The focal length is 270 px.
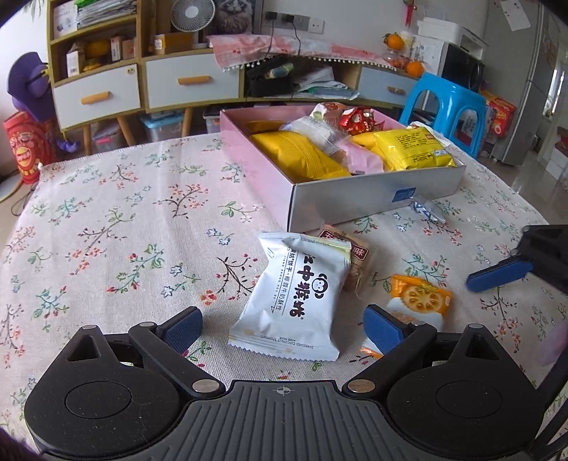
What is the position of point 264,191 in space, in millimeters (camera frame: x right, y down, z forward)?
(-18, -46, 228)

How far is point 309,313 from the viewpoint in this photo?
0.142 m

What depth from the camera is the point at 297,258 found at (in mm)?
158

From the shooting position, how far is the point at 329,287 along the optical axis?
0.148 m

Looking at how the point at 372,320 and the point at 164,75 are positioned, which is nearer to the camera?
the point at 372,320

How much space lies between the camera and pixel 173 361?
70 millimetres

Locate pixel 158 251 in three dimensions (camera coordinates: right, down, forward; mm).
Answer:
(-98, 5, 189)

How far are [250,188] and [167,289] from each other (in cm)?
13.4

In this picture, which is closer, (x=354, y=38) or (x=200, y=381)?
(x=200, y=381)

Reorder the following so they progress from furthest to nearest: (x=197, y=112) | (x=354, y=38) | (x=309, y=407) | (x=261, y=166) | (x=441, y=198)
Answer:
(x=354, y=38) → (x=197, y=112) → (x=441, y=198) → (x=261, y=166) → (x=309, y=407)

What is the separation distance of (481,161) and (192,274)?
206.2 cm

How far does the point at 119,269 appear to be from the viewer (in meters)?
0.172

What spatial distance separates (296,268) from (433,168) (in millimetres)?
192

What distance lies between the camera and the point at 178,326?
11.3cm

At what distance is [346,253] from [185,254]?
4.59 inches

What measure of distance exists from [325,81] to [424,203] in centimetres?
107.7

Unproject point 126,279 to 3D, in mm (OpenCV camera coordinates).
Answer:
(-115, 25, 167)

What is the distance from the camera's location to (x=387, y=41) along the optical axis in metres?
1.075

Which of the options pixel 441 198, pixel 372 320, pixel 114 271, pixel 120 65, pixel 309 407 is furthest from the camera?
pixel 120 65

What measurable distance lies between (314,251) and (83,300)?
0.168 meters

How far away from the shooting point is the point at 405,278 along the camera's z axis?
17.4 centimetres

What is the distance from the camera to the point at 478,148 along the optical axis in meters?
0.998

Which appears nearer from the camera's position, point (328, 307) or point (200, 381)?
point (200, 381)
